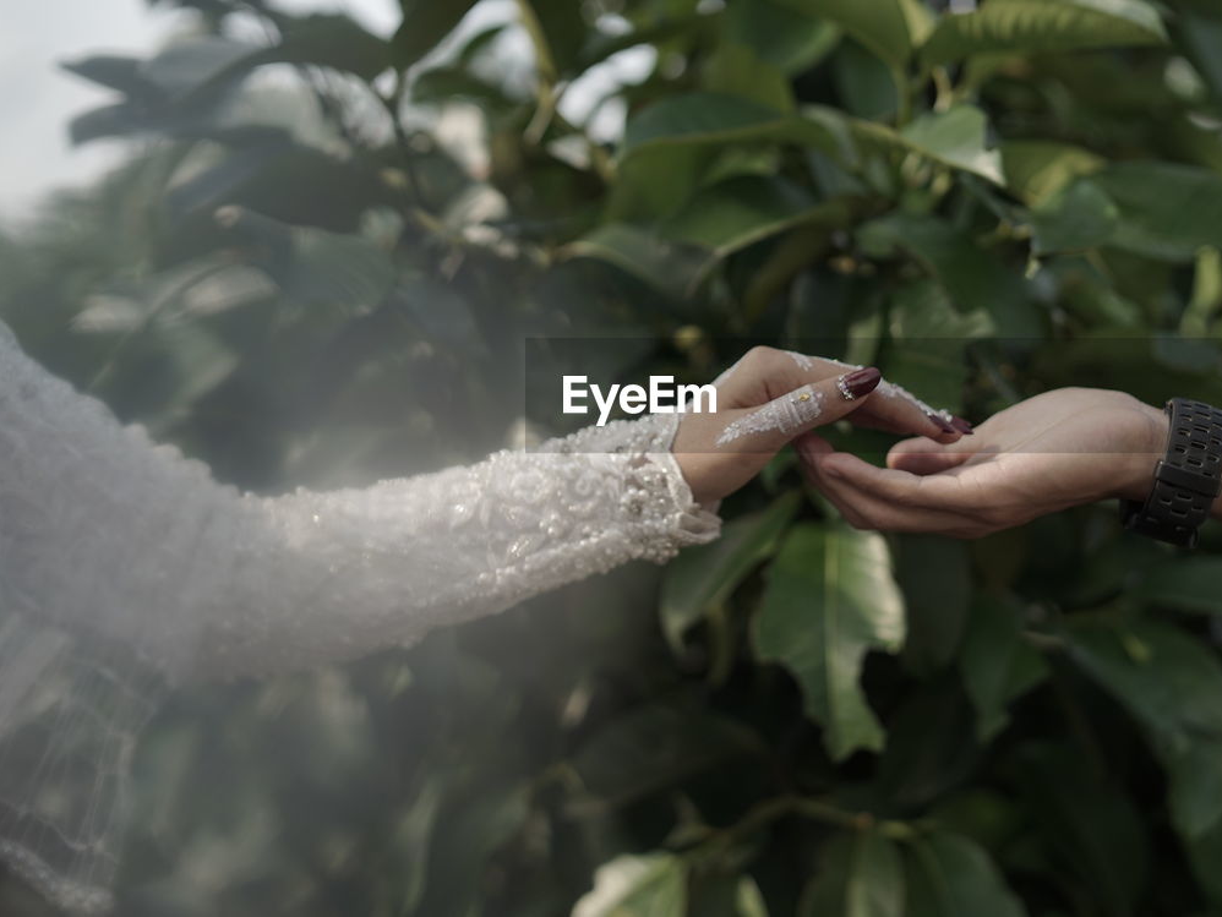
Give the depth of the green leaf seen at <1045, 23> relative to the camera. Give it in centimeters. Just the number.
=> 83.7
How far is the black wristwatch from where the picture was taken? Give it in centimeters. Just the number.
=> 68.0
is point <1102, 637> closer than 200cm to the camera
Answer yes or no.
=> yes
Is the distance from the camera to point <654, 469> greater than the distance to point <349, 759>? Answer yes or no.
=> no
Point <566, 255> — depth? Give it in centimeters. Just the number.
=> 93.3
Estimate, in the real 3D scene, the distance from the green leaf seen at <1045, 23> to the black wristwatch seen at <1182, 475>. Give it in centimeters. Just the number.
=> 30.7
